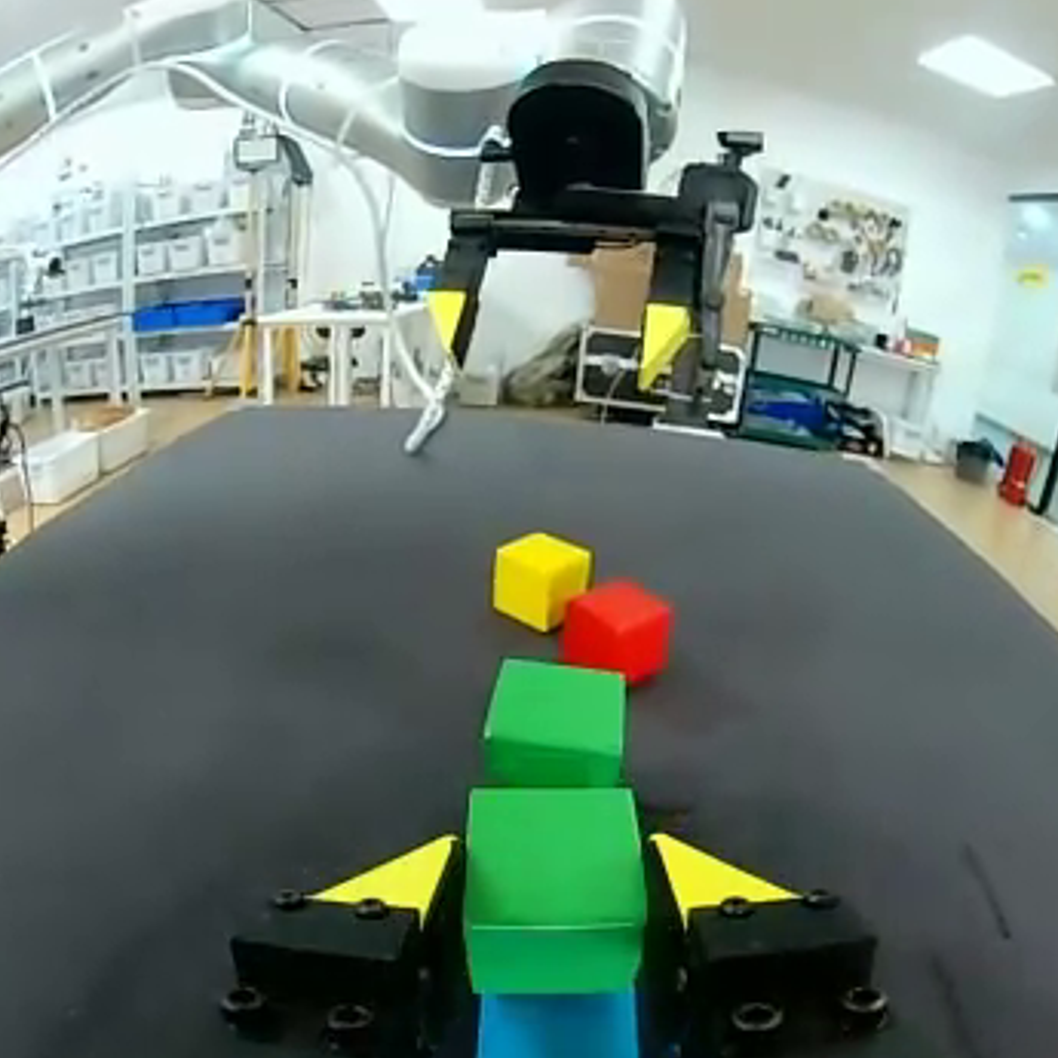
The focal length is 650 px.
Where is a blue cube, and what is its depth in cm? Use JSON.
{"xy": [553, 1053], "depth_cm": 9.9}
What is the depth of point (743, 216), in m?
2.05
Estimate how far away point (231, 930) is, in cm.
13.6
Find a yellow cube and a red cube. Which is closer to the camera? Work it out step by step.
Yellow cube: pixel (541, 568), depth ≈ 27.3 cm
Red cube: pixel (614, 624), depth ≈ 23.9 cm
Depths: 23.9 < 27.3
Closer to the camera: red cube
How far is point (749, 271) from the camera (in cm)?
384.9
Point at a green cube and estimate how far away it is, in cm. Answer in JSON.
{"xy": [553, 900], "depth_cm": 9.8}
